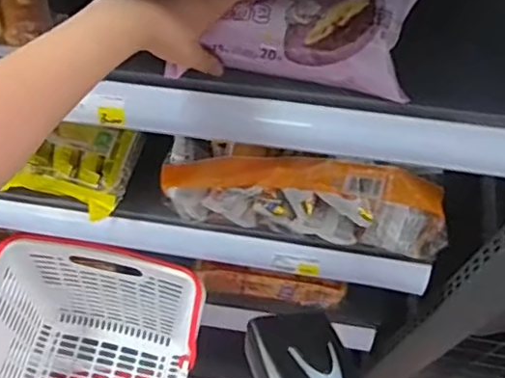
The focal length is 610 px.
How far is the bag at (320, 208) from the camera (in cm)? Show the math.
Endpoints: (160, 175), (446, 222)
Actual size ~ 33.8 cm
Size in pixels = sqrt((446 - 160)**2 + (222 - 175)**2) = 290 px
Depth = focal length * actual size / size in pixels = 610 * 33.8 / 290 = 71.1 cm
